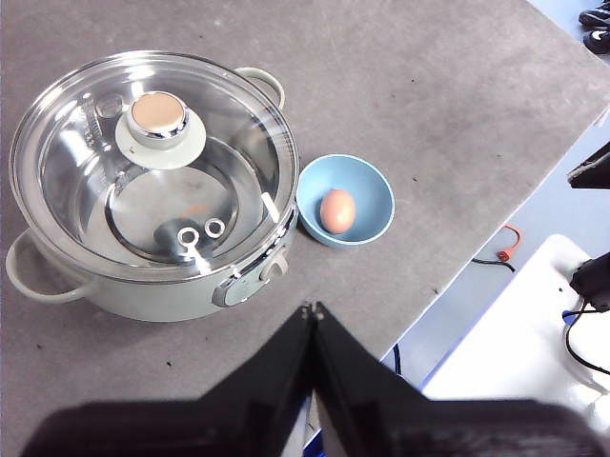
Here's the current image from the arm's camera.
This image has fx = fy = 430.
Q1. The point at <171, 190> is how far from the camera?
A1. 19.1 inches.

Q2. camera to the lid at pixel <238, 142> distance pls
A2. 19.2 inches.

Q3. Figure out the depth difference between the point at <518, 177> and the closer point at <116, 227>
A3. 7.3 inches.

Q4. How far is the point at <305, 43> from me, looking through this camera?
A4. 26.4 inches.

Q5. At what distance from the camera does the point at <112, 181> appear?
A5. 18.1 inches.

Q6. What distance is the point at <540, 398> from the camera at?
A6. 20.0 inches.

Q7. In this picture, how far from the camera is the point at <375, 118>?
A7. 25.0 inches.

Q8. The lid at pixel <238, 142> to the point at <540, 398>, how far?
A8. 18.1 inches.

